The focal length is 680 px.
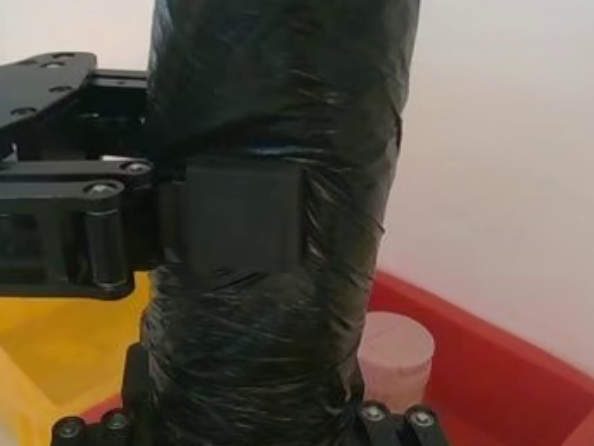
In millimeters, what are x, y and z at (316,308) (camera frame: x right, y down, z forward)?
(3, 16, 127)

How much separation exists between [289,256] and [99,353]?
39.2cm

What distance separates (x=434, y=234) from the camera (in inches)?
17.63

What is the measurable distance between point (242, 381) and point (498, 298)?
0.327m

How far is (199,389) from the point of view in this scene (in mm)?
136

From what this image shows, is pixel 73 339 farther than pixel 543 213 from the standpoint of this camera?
Yes

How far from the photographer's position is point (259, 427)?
137 mm

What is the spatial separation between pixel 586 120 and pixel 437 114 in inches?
3.26

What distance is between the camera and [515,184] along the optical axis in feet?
1.313

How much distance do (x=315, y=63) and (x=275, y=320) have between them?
0.159ft

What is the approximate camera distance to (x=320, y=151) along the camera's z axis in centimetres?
11.0

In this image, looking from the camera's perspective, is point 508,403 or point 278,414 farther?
point 508,403

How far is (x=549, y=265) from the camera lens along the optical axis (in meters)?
0.403

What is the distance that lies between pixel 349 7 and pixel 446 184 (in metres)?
0.341

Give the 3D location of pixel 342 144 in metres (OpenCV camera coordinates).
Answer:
(0.007, -0.013, 0.111)

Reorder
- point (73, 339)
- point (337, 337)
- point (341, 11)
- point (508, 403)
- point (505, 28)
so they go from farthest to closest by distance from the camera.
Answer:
1. point (73, 339)
2. point (508, 403)
3. point (505, 28)
4. point (337, 337)
5. point (341, 11)

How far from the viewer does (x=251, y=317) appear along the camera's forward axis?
12.5 centimetres

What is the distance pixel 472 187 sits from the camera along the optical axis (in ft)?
1.375

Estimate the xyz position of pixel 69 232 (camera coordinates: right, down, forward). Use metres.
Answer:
(-0.037, 0.002, 0.109)

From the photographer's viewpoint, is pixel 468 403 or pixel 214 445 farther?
pixel 468 403

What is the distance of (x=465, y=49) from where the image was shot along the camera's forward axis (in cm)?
39.2

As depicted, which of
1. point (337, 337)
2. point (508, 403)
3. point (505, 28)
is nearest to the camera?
point (337, 337)

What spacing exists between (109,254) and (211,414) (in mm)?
40
